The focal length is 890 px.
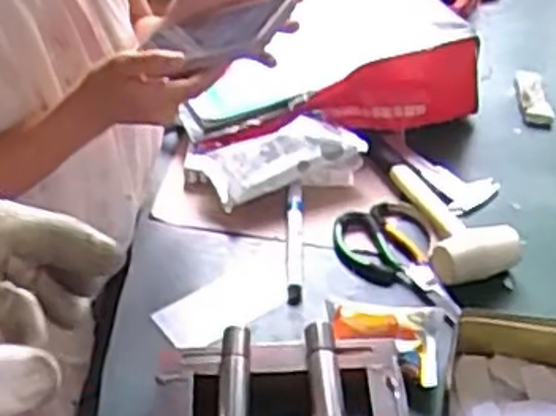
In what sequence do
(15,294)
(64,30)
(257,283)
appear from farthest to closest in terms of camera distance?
(257,283)
(64,30)
(15,294)

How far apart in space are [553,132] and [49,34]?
2.006ft

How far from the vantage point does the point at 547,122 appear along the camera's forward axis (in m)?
1.068

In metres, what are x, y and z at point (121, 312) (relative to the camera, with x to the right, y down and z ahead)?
(-0.141, 0.094, 0.813)

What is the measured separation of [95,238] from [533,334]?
1.618ft

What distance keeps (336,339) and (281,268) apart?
0.411 ft

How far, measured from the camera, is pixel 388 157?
0.973m

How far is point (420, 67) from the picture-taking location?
982 millimetres

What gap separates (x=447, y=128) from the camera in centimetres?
107.0

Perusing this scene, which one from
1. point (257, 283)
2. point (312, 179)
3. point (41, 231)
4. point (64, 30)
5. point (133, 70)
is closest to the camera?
point (41, 231)

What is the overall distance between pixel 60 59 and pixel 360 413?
0.381m

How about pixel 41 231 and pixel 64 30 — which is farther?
pixel 64 30

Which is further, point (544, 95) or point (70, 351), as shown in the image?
point (544, 95)

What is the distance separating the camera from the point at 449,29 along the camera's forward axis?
109.6 cm

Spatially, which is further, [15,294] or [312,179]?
[312,179]

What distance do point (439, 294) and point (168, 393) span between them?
27.1 cm

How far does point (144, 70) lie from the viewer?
664 mm

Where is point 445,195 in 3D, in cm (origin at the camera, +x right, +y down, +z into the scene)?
(18.1, -1.4, 94.3)

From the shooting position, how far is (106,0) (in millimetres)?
789

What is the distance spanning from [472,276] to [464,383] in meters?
0.133

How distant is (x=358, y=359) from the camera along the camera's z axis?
74.7 centimetres

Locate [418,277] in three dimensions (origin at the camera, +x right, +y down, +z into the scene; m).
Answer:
(0.136, 0.068, 0.850)

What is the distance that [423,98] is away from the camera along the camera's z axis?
1.029 m
